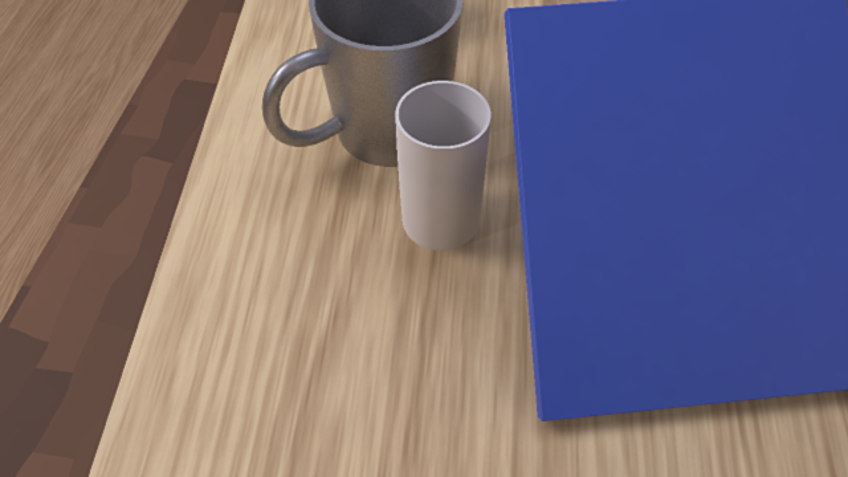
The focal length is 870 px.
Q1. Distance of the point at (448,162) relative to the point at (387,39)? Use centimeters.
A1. 14.6 cm.

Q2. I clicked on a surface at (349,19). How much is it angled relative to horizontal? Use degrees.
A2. 86°.

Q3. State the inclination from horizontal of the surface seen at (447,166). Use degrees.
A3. 90°.

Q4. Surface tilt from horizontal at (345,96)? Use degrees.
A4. 85°.

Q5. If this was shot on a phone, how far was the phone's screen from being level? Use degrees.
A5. 37°.

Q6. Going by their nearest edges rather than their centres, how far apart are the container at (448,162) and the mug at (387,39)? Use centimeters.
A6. 1.6 cm.

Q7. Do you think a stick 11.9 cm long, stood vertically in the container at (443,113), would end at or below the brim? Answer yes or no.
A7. No.

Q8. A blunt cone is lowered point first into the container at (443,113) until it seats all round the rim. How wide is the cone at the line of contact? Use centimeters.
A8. 4.6 cm.

